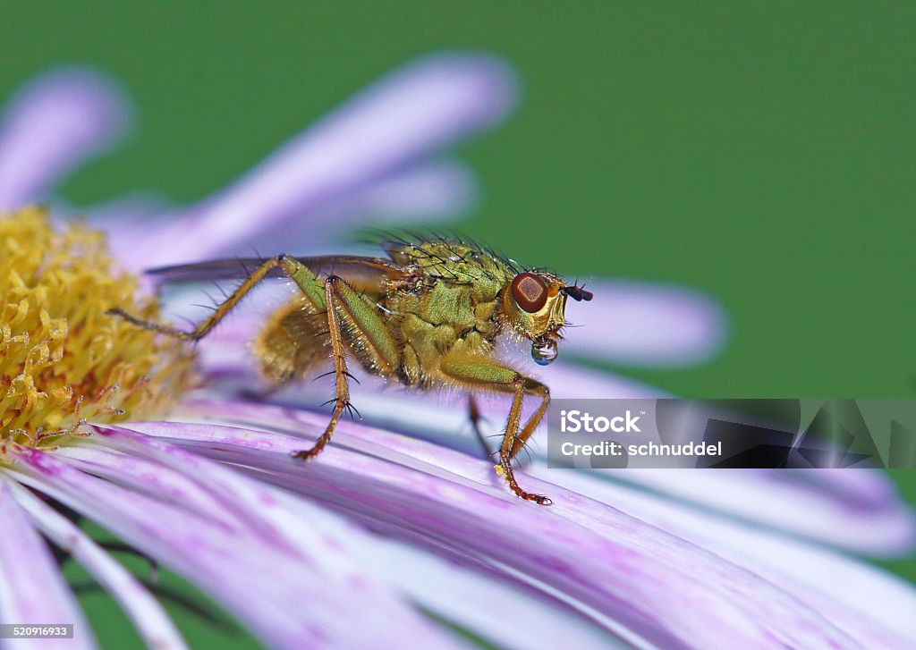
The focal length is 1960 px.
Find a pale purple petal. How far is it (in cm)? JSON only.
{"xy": [348, 150], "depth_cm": 6.0}
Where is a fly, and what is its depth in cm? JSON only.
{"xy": [402, 326], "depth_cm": 4.8}
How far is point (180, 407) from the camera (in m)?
0.05
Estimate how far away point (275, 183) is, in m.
0.06
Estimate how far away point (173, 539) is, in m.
0.04
